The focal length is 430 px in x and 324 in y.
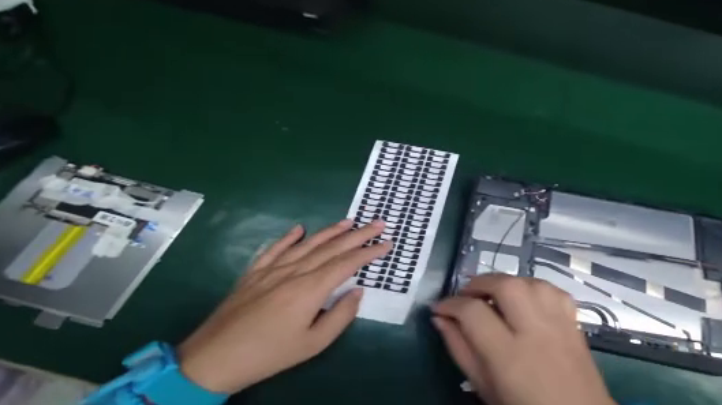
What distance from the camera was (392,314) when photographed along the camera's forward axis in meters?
0.315

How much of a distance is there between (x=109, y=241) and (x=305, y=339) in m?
0.183

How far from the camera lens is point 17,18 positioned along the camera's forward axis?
1.411ft

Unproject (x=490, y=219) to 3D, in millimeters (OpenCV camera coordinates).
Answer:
(106, 17, 335)

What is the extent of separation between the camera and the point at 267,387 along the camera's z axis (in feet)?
0.988

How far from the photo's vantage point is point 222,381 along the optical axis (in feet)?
0.853

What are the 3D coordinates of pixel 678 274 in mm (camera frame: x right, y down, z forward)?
(256, 77, 318)

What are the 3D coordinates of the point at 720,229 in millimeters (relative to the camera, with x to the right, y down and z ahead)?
(307, 32, 326)

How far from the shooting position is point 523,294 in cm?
31.6

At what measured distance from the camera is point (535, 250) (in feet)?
1.073

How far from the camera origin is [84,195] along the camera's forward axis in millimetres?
365

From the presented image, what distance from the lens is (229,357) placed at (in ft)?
0.864

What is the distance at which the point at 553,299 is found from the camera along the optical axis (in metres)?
0.314
